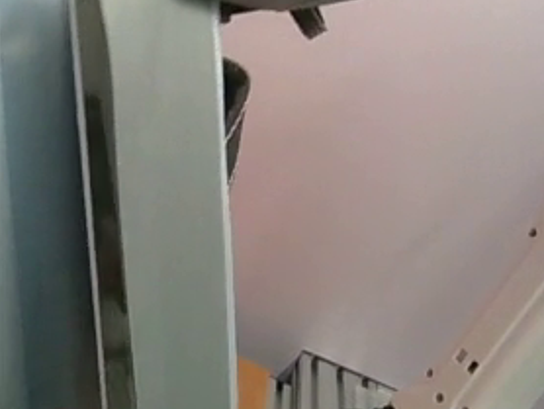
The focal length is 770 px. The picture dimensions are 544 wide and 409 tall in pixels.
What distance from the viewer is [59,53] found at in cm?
8.6

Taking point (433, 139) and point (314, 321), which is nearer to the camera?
point (433, 139)

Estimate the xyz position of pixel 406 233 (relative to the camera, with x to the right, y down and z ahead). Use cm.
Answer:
(13.5, 3.0, 81.1)

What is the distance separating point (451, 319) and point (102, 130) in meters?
0.793

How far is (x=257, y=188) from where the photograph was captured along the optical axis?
798 millimetres

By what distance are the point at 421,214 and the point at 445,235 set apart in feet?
0.110

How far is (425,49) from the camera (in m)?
0.744

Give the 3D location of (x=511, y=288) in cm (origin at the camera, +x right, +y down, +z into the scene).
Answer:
(14.1, 5.0, 47.9)

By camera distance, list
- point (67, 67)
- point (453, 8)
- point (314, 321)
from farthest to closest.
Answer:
1. point (314, 321)
2. point (453, 8)
3. point (67, 67)

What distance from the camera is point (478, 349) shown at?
1.585 ft

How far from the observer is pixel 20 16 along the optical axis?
0.263ft

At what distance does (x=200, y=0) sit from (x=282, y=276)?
2.383 feet

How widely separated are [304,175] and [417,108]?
12.8 cm

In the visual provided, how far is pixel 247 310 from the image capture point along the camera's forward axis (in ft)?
2.773

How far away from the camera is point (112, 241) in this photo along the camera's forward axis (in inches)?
3.69

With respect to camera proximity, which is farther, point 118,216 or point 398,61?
point 398,61

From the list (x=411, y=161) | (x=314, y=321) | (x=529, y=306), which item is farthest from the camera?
(x=314, y=321)

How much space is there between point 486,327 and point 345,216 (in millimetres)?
332

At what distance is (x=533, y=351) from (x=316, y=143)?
36.2cm

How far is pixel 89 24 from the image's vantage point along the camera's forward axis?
3.35 inches

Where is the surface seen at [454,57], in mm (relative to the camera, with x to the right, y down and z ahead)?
(170, -139, 746)

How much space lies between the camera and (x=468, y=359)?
487mm

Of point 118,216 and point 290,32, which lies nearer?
point 118,216
